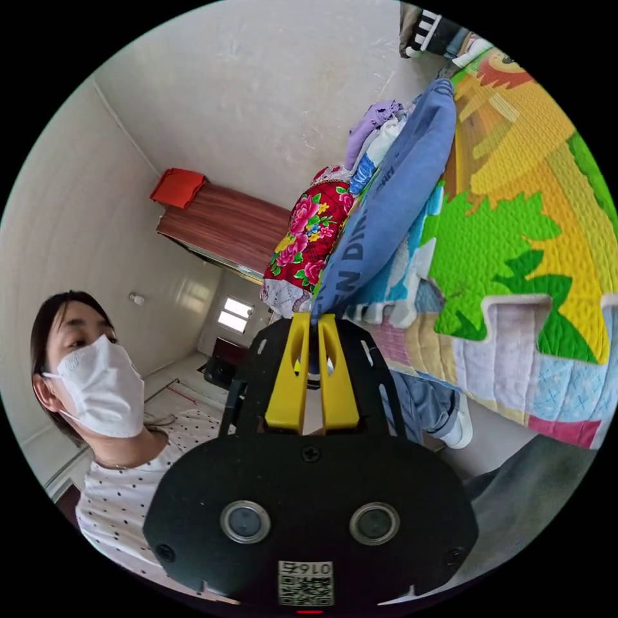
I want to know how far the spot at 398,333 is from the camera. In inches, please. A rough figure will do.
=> roughly 8in
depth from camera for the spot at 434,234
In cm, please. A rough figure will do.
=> roughly 15cm
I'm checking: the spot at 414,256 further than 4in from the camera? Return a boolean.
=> true
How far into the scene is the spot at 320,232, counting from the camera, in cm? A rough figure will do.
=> roughly 86cm
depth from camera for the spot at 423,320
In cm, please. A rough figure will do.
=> roughly 16cm
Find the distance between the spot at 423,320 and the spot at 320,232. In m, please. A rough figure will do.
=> roughly 0.82m
